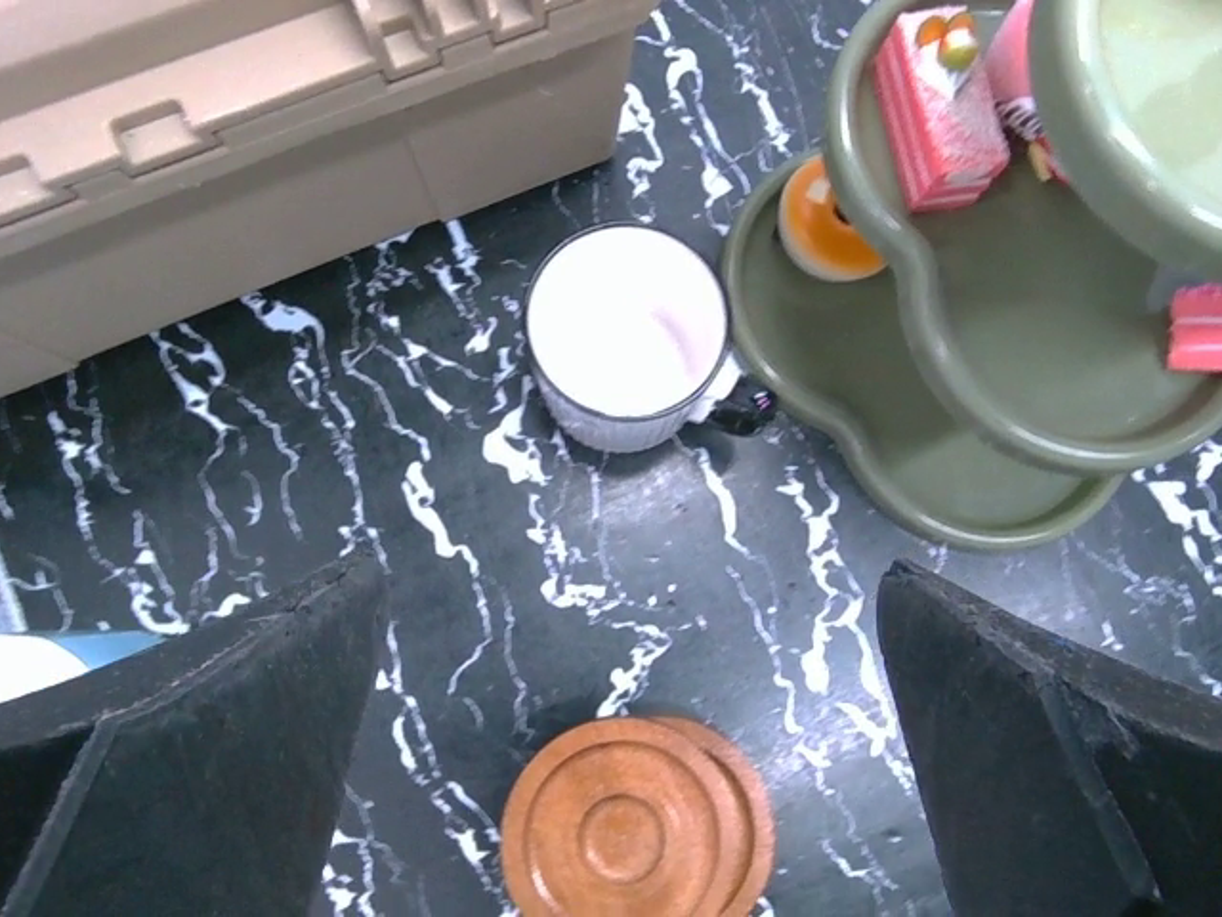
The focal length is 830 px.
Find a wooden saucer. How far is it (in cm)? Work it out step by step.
Pixel: (619, 826)
Edges: (503, 817), (743, 817)
Span in the image = 743 - 503 = 240 px
Real span ~ 11.0 cm
Distance from the camera = focal length * real span / span in the image = 830 * 11.0 / 240 = 38.0 cm
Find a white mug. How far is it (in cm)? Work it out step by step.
Pixel: (636, 371)
Edges: (541, 392), (724, 306)
Span in the image = sqrt((724 - 541)**2 + (392 - 306)**2) = 202 px
Real span ~ 8.6 cm
Distance from the camera = focal length * real span / span in the image = 830 * 8.6 / 202 = 35.3 cm
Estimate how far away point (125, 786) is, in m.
0.074
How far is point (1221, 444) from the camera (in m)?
0.455
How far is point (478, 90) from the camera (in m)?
0.332
